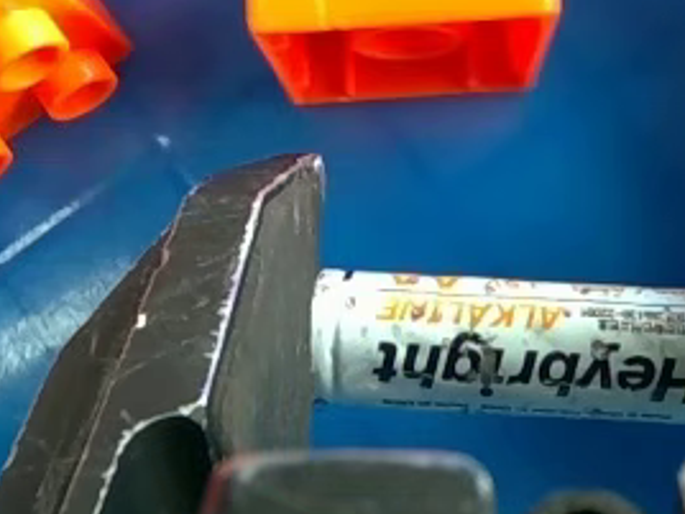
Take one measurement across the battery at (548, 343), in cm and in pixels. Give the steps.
True span ≈ 1.3 cm
Endpoints: (545, 412), (552, 284)
Span in the image = √((552 − 545)² + (412 − 284)²) = 128 px
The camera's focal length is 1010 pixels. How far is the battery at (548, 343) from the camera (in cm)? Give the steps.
Distance from the camera = focal length × true span / span in the image = 1010 × 1.3 / 128 = 10.3 cm
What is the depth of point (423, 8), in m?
0.101
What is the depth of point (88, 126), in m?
0.127
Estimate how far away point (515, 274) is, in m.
0.122
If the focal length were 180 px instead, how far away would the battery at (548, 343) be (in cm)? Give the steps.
Distance from the camera = focal length × true span / span in the image = 180 × 1.3 / 128 = 1.8 cm
